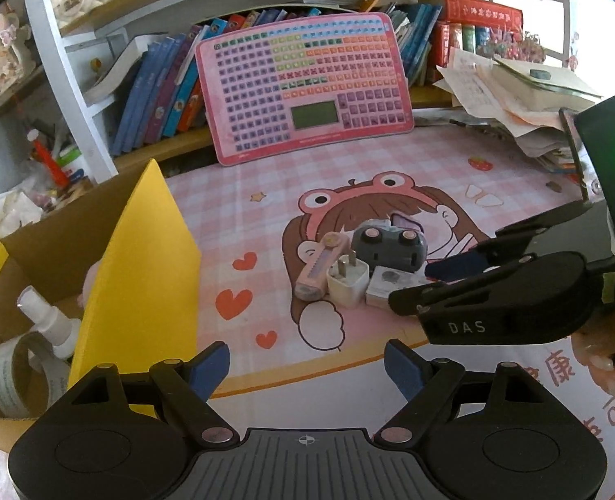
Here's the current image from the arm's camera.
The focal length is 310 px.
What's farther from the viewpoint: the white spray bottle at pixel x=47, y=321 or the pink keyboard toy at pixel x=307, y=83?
pink keyboard toy

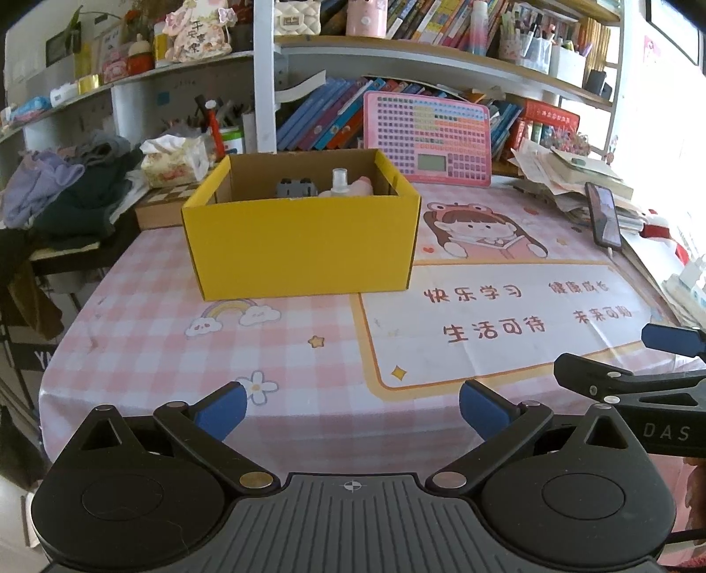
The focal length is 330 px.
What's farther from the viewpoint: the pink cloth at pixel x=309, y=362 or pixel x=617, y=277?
pixel x=617, y=277

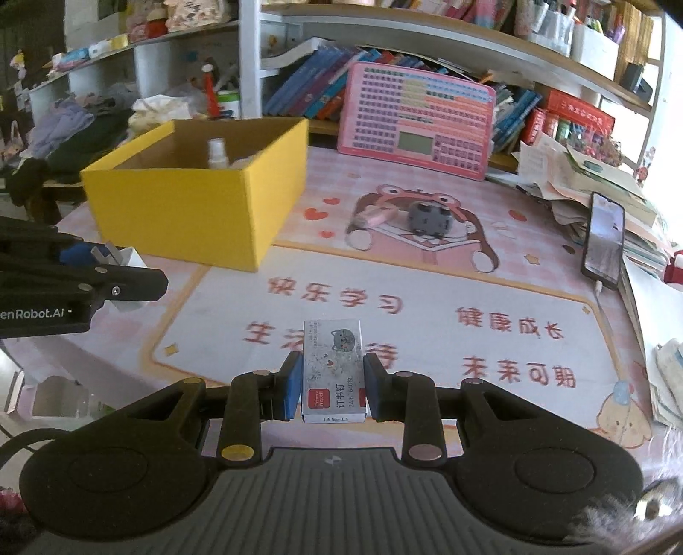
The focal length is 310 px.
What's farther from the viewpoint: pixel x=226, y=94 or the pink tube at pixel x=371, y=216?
pixel x=226, y=94

